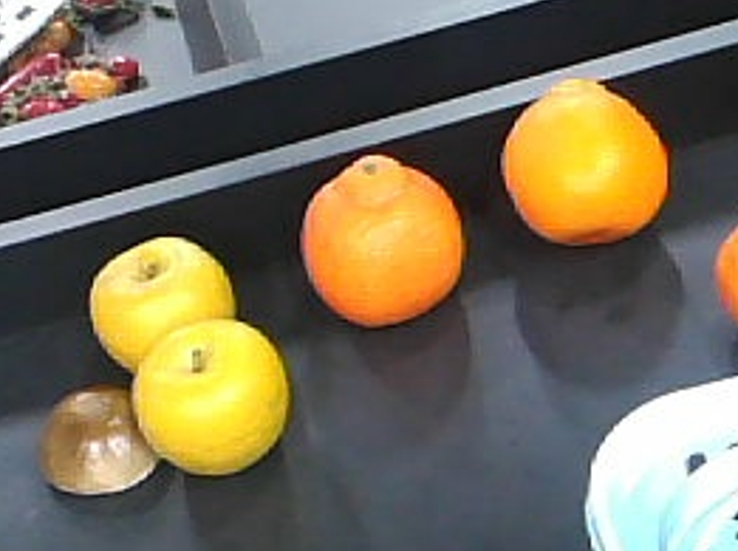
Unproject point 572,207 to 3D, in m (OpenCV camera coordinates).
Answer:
(0.113, -0.037, 0.766)

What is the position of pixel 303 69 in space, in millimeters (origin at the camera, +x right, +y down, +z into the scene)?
(-42, -133, 900)

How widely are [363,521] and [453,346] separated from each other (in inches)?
4.93

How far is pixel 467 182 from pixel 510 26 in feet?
0.399

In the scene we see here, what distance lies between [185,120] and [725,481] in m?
0.586

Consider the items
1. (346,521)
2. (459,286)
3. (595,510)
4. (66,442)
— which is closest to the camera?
(595,510)

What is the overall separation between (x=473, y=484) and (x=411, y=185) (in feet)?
0.559

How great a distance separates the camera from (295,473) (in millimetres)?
735

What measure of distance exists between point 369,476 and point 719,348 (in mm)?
199

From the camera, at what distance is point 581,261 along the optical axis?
0.813 m

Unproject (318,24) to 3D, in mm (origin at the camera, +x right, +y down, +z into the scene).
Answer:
(-38, -191, 1063)

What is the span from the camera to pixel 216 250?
0.853m

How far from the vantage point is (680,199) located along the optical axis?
83.6 cm

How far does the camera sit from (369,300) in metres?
0.767

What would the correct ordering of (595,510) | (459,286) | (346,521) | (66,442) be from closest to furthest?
(595,510) < (346,521) < (66,442) < (459,286)

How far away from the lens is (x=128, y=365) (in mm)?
780

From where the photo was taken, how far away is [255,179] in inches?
32.47

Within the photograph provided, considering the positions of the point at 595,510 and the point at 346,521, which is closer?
the point at 595,510

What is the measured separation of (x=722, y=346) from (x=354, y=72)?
311mm

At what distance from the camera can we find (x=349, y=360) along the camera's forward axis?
2.591 ft

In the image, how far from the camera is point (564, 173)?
76.3 cm
